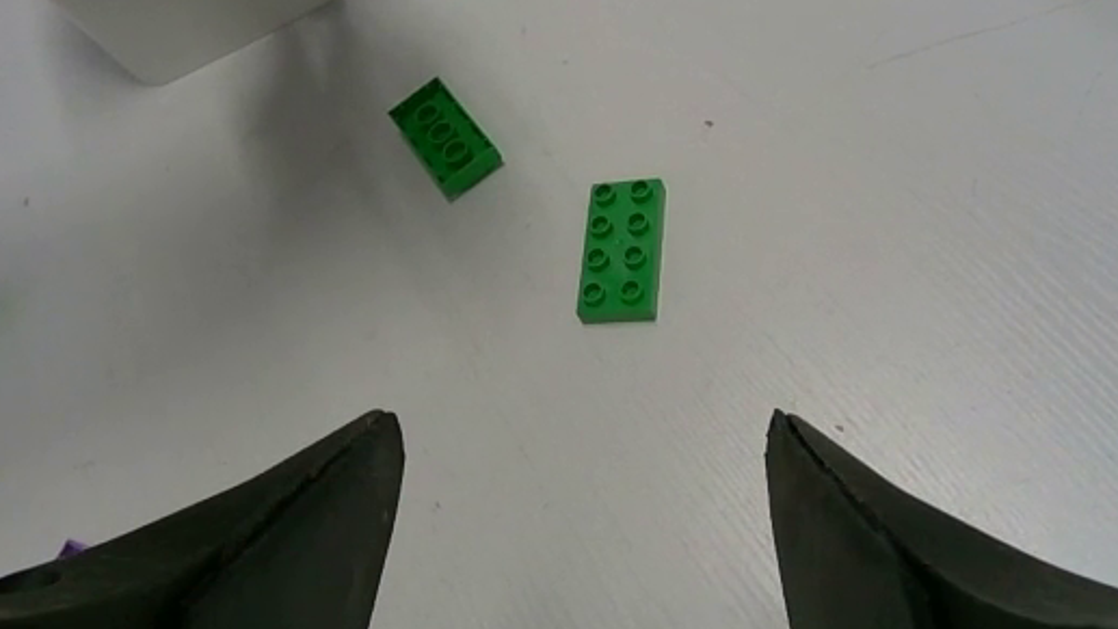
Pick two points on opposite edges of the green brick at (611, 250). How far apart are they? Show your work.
True span ≈ 3.2 cm
Edge pixels: (584, 248), (659, 254)
Apparent span = √((659 - 584)² + (254 - 248)²) = 75 px
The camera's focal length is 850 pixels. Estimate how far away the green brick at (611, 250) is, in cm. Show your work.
Depth = focal length · true span / apparent span = 850 · 3.2 / 75 = 36.3 cm
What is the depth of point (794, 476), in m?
0.129
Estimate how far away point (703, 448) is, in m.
0.316
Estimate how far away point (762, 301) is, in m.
0.335
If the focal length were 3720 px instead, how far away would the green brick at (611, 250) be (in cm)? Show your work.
Depth = focal length · true span / apparent span = 3720 · 3.2 / 75 = 158.7 cm
